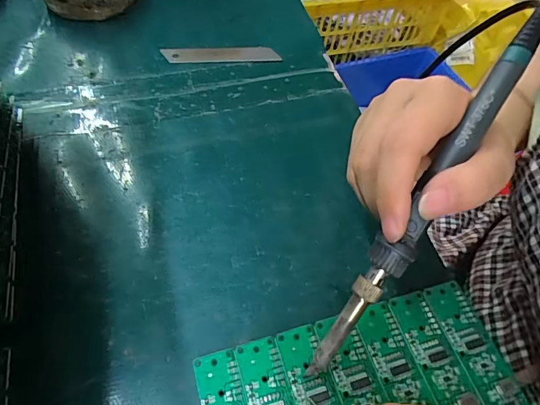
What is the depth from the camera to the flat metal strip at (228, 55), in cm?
34.5
